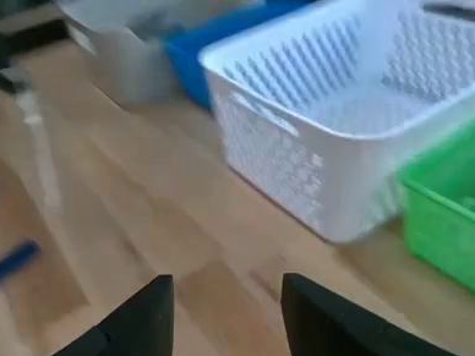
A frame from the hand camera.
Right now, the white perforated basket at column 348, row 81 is 0.32 metres from the gripper tips.
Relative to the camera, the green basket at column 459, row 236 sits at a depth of 0.19 metres.
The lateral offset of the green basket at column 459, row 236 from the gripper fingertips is 0.12 metres to the right.
